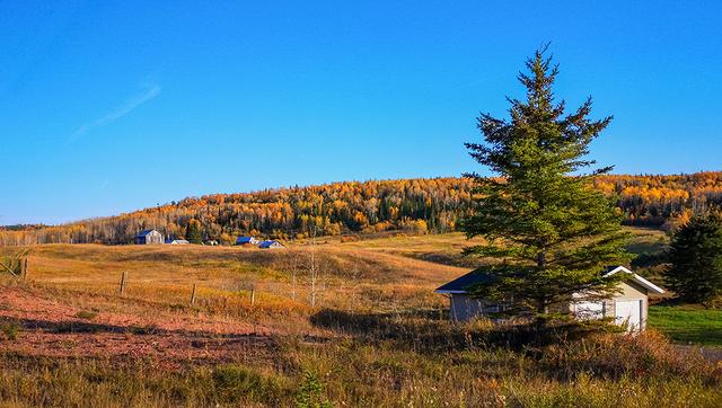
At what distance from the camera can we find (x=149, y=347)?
48.4ft

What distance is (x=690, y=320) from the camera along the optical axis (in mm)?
34875

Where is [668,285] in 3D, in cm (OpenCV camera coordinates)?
(2250, 599, 4528)

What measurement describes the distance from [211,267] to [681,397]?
7484 centimetres

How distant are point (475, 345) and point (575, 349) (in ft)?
9.64

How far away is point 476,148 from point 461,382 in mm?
10075

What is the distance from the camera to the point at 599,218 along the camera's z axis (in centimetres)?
1812

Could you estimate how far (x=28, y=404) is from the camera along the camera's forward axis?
7711mm

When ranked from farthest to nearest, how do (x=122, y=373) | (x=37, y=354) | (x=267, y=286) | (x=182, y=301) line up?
(x=267, y=286), (x=182, y=301), (x=37, y=354), (x=122, y=373)

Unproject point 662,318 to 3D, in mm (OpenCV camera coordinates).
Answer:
(17533, 6653, 35938)

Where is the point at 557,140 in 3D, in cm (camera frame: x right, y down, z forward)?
(594, -192, 1867)

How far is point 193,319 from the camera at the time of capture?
75.7 feet

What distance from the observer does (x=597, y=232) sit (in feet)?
59.8

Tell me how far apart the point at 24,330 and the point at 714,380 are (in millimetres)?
16429

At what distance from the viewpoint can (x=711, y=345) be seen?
86.3 ft

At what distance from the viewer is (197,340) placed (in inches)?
654

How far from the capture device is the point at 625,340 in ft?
54.1

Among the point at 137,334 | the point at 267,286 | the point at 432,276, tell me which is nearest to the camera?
the point at 137,334

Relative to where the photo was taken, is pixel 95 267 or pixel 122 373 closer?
pixel 122 373

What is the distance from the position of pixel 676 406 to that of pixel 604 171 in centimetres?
1309

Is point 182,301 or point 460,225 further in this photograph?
point 182,301

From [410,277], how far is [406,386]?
205ft

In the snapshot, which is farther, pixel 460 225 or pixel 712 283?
pixel 712 283
